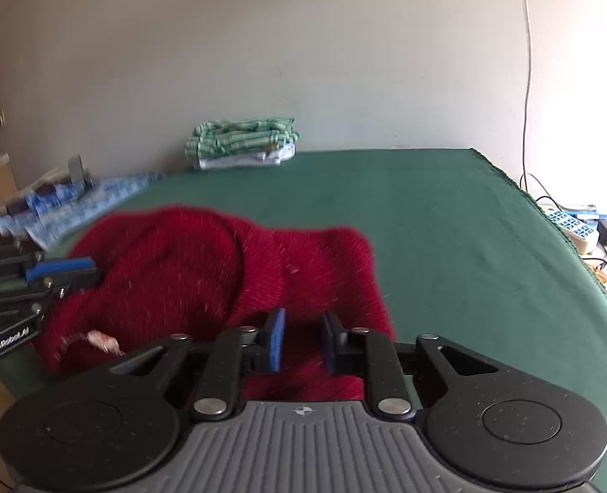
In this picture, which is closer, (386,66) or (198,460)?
(198,460)

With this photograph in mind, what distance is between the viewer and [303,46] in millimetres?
681

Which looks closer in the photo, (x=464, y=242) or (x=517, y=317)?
(x=517, y=317)

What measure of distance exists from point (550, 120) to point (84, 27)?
1.48 meters

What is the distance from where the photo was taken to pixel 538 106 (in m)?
0.67

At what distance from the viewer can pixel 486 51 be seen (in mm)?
625

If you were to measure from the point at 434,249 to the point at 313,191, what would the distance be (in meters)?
0.25

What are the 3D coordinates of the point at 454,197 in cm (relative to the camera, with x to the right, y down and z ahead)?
(23.7, -7.6, 45.5)

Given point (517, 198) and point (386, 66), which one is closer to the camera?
point (517, 198)

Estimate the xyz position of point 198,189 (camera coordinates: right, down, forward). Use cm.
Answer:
(-20.5, -11.1, 59.0)

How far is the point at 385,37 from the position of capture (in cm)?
65.1

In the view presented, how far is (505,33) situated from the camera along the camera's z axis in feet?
1.93

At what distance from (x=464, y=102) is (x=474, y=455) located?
34.39 inches

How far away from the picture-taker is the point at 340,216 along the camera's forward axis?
1.398 feet

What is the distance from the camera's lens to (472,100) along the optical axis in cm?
69.5

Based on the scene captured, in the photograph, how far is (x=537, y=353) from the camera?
17.8 centimetres

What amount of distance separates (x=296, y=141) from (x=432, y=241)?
0.55 metres
